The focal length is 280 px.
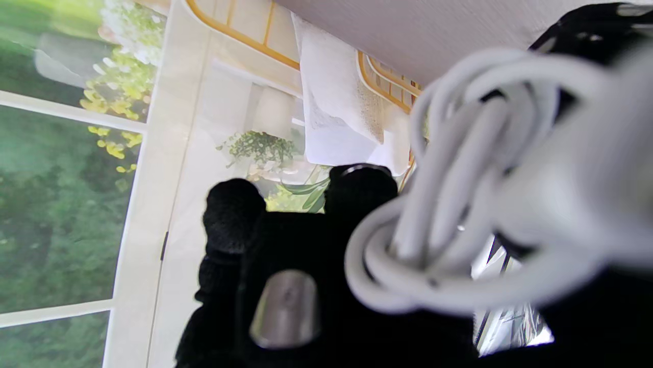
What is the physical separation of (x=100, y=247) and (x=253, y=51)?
12.04 inches

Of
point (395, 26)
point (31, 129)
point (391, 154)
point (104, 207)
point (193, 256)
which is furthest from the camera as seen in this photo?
point (391, 154)

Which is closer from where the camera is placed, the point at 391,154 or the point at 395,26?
the point at 395,26

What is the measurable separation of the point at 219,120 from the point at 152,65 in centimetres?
9.4

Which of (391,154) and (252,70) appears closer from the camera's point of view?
(252,70)

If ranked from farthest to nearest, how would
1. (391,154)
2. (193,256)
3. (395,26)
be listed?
1. (391,154)
2. (193,256)
3. (395,26)

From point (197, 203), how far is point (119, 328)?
178 millimetres

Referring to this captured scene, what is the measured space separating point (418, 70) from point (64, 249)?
1.742ft

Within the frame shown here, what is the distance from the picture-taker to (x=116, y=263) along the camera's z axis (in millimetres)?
330

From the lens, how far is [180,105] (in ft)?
1.113

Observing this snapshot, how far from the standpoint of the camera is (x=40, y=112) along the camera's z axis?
0.869 feet

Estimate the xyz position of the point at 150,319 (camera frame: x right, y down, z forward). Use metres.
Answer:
(-0.243, 0.184, 0.368)

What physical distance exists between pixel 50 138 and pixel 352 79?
404 millimetres

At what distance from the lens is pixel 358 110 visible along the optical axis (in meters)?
0.507

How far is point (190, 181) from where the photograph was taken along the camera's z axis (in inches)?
14.49

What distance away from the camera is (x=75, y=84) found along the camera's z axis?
277 mm

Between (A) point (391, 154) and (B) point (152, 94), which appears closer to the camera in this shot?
(B) point (152, 94)

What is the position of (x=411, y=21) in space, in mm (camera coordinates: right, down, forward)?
(92, -189, 328)

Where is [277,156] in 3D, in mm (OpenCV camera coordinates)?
(-88, -40, 443)

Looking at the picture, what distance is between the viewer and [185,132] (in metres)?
0.350

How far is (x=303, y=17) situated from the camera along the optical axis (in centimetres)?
38.3

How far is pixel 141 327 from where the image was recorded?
362 mm

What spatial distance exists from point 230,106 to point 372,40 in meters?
0.221
